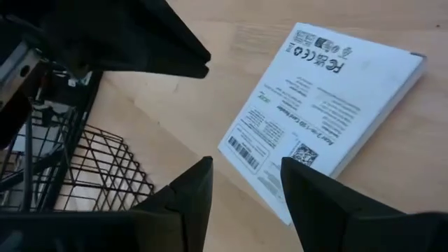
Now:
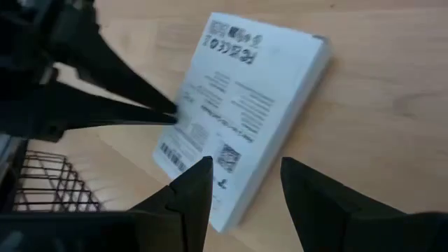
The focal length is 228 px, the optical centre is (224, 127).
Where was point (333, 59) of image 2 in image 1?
[424, 75]
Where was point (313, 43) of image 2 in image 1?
[411, 59]
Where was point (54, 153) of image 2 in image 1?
[111, 134]
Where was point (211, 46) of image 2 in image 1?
[295, 53]
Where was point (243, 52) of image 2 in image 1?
[329, 61]
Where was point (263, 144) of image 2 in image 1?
[344, 146]
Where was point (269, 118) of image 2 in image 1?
[353, 124]
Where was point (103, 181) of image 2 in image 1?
[160, 164]
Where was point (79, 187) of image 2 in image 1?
[134, 167]
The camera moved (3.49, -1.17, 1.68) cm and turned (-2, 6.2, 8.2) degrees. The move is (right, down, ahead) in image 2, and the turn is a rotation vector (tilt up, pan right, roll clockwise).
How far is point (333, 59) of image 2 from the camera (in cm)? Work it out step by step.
Match in image 1: (424, 75)
Lens distortion: small
With the camera's turn undone = (424, 75) rotated by (2, -6.2, -8.2) degrees = (377, 47)
Disparity in x = 377 - 333 = 44 px
Pixels from centre = 377 - 224 = 153 px
Depth = (focal length · move right - pixels from centre · move ahead) / disparity = (228 · 3.49 - 153 · 1.68) / 44 = (795.72 - 257.04) / 44 = 538.68 / 44 = 12.2 cm
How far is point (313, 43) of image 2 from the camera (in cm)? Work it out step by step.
Match in image 1: (411, 59)
Lens distortion: small
With the camera's turn undone = (411, 59) rotated by (2, -6.2, -8.2) degrees = (364, 33)
Disparity in x = 364 - 313 = 51 px
Pixels from centre = 364 - 224 = 140 px
Depth = (focal length · move right - pixels from centre · move ahead) / disparity = (228 · 3.49 - 140 · 1.68) / 51 = (795.72 - 235.2) / 51 = 560.52 / 51 = 11.0 cm
